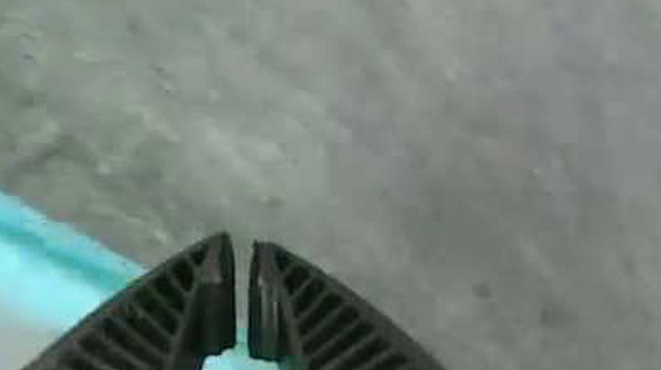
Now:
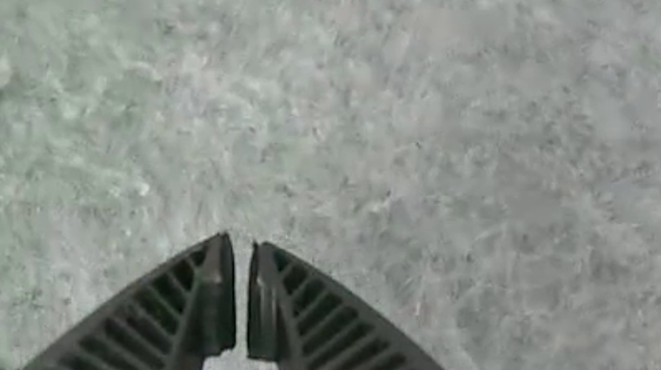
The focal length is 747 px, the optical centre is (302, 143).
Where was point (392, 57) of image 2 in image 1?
[370, 118]
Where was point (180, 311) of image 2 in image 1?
on the gripper
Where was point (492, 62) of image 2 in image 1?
[457, 123]
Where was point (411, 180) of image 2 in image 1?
[386, 224]
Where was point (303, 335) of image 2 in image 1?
on the gripper
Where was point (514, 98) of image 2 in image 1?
[475, 155]
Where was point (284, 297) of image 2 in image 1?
on the gripper
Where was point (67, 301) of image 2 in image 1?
hidden
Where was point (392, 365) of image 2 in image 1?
on the gripper
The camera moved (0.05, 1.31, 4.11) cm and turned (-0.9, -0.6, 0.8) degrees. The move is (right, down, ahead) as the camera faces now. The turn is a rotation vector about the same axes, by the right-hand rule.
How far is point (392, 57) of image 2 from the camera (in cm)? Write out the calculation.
Match in image 1: (370, 118)
Lens distortion: small
Corrected for the turn = (370, 118) rotated by (0.9, 0.6, -0.8) degrees = (378, 105)
Parallax in y = 105 − 57 = 48 px
Pixels from centre = 105 − 143 = -38 px
Depth = (focal length × move down − pixels from centre × move ahead) ÷ parallax = (747 × 1.31 − (-38) × 4.11) ÷ 48 = (978.57 − (-156.18)) ÷ 48 = 1134.75 ÷ 48 = 23.6 cm
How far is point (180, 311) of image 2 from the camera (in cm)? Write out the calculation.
Match in image 1: it moves with the camera, so can't triangulate
Depth ≈ 11.7 cm
